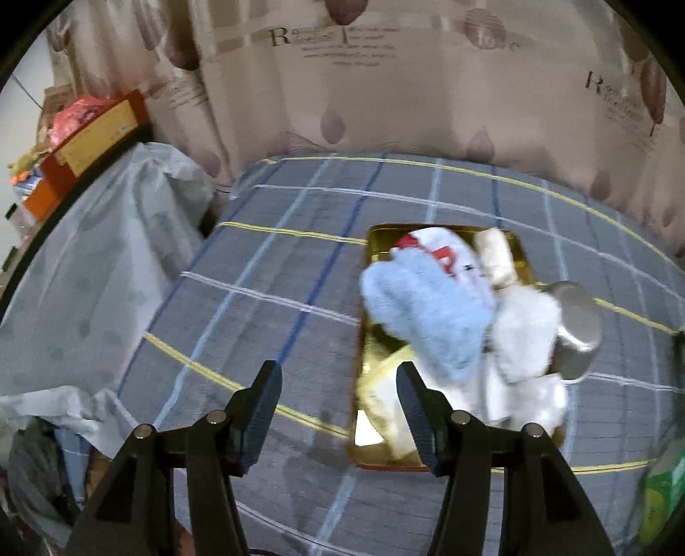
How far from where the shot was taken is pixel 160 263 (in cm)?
62.0

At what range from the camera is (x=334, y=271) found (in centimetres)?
31.0

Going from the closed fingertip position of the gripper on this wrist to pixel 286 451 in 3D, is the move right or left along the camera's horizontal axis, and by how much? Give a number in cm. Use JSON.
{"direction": "left", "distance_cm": 4.5}

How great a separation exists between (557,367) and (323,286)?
27.4 cm

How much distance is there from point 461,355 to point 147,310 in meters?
0.773

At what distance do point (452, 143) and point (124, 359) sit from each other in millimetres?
967

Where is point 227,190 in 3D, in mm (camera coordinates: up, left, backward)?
(240, 253, -530)

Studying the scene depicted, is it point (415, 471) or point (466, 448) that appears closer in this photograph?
point (466, 448)

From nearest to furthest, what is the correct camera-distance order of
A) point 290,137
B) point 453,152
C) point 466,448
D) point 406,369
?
point 466,448 < point 406,369 < point 453,152 < point 290,137

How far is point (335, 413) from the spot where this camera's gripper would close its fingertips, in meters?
0.112

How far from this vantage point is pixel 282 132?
488 millimetres

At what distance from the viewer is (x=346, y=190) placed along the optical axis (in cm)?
40.0

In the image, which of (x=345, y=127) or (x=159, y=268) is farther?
(x=159, y=268)

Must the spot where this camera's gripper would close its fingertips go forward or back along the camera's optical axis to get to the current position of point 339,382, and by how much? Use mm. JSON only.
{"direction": "forward", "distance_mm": 103}

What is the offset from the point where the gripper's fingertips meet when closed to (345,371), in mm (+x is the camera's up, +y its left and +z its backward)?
(-37, -7, -109)

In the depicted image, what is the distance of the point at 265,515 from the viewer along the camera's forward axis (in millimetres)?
164

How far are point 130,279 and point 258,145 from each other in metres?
0.503

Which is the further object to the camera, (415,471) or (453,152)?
(453,152)

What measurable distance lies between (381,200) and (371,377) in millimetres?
276

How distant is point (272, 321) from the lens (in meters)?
0.281

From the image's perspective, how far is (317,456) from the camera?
7.67 inches

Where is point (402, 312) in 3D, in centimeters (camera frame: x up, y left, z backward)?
(-1.3, -4.8, -19.1)

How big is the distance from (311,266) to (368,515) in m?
0.277

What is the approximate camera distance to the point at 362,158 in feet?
1.487

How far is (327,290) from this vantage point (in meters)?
0.296

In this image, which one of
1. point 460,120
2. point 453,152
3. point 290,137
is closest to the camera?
point 460,120

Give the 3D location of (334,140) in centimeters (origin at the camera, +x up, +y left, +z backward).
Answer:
(31.7, 0.8, -47.2)
